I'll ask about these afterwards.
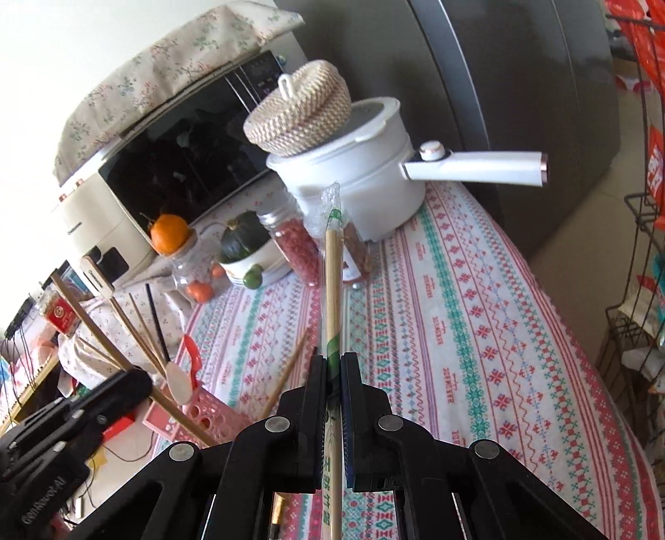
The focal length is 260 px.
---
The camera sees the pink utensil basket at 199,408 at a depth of 28.2 centimetres.
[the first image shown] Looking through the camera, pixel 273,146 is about 39.9 centimetres away.
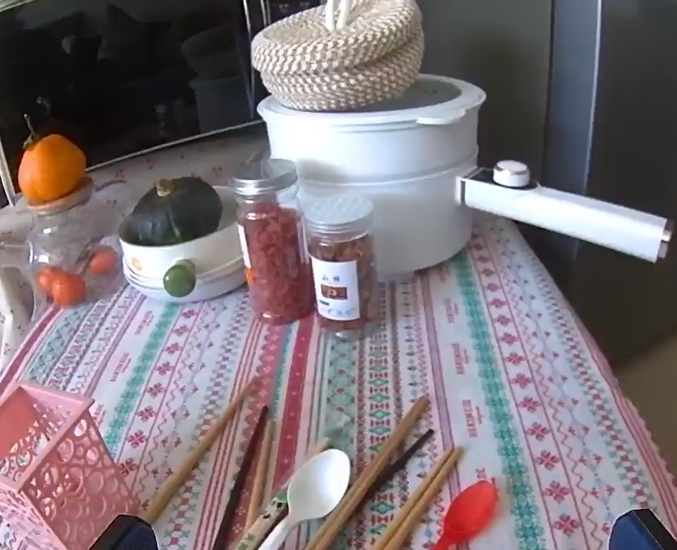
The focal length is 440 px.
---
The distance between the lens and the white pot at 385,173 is 47.8 centimetres.
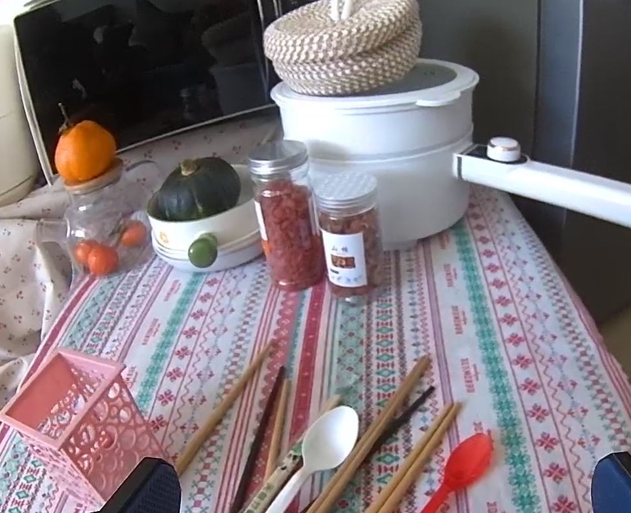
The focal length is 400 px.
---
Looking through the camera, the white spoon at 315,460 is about 31.4 centimetres away.
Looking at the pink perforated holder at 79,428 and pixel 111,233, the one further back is pixel 111,233.
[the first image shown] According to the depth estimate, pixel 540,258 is 65.7 centimetres from the camera.
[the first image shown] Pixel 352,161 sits 38.8 centimetres from the camera.
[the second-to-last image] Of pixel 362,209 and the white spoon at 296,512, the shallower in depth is the white spoon at 296,512.
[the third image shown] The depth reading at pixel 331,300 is 48.3 centimetres.
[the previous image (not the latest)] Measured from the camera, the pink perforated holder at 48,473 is 24.5 centimetres away.
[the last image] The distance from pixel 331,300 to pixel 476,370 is 16.7 centimetres.
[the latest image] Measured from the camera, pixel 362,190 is 41.9 centimetres away.
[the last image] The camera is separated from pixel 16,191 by 66.0 centimetres.
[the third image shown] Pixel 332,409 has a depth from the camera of 35.7 centimetres.
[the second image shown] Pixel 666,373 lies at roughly 80.7 centimetres from the camera.
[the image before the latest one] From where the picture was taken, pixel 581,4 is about 49.1 centimetres away.
